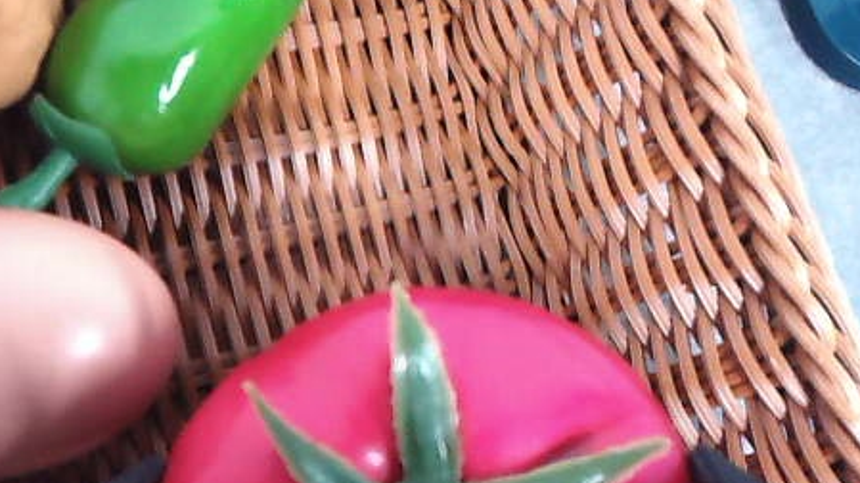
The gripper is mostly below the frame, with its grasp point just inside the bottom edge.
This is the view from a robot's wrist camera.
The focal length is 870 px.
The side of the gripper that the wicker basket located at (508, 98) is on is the right.
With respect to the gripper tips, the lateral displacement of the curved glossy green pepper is 50mm left.
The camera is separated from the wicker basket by 195mm.
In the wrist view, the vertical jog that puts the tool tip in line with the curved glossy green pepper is 52mm up.
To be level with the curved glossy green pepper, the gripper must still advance 55mm.
